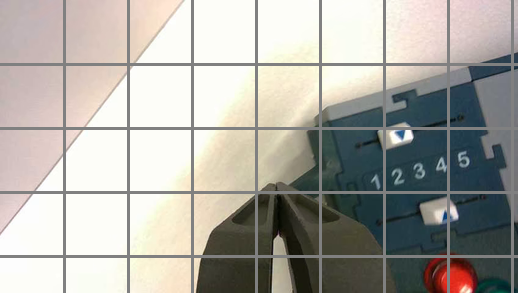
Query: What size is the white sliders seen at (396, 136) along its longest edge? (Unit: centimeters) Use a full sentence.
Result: The estimate for the length of the white sliders seen at (396, 136) is 2.4 centimetres.
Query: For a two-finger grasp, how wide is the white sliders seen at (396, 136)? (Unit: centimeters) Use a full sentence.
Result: The white sliders seen at (396, 136) measures 1.5 centimetres across.
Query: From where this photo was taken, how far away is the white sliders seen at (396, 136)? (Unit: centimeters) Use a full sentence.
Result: Along the camera's viewing axis, the white sliders seen at (396, 136) is 18.9 centimetres out.
